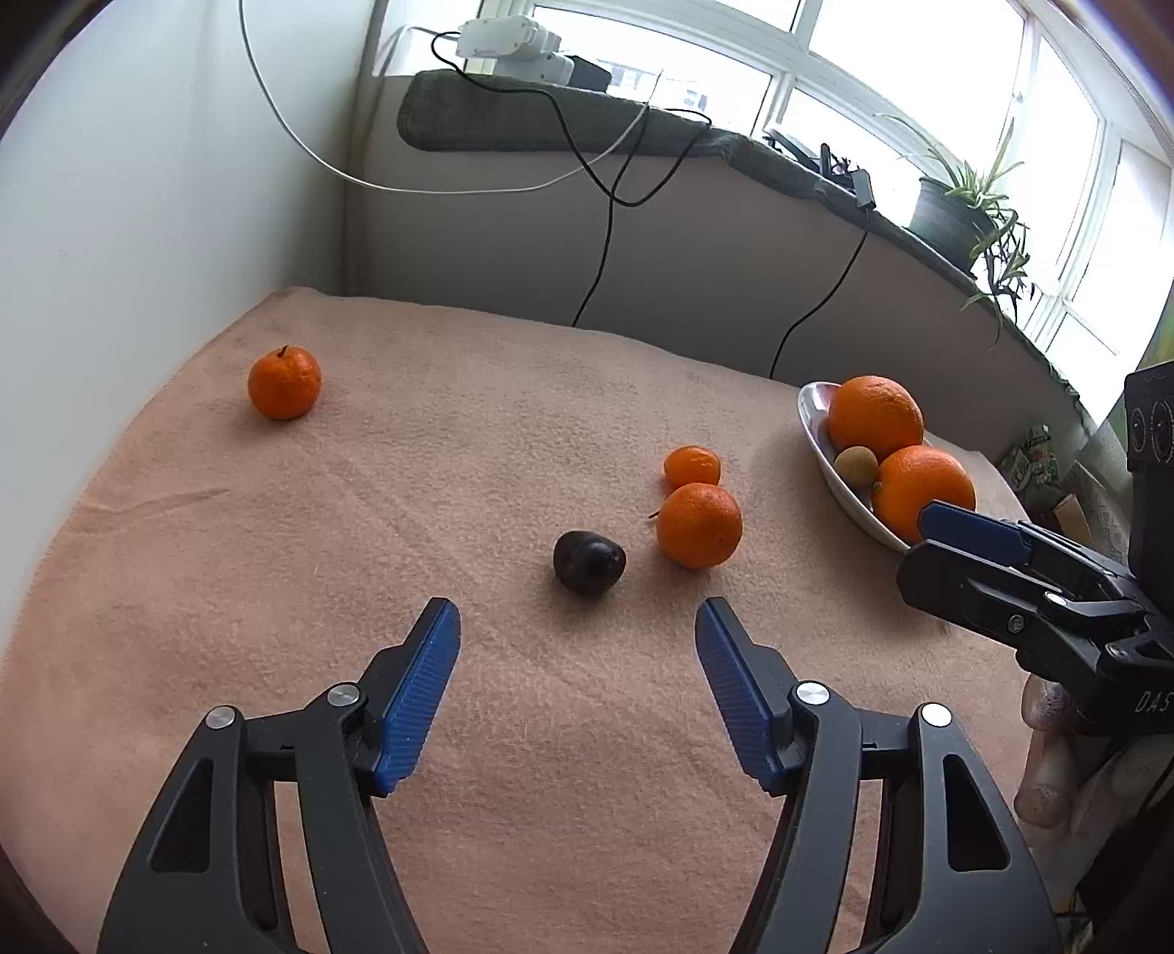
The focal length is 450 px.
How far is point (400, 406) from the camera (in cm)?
22.0
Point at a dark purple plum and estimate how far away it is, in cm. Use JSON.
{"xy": [589, 562], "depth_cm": 16.2}
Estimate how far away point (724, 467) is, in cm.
24.7
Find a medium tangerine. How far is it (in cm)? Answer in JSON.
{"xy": [699, 525], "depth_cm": 17.5}
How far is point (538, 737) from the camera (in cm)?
12.7
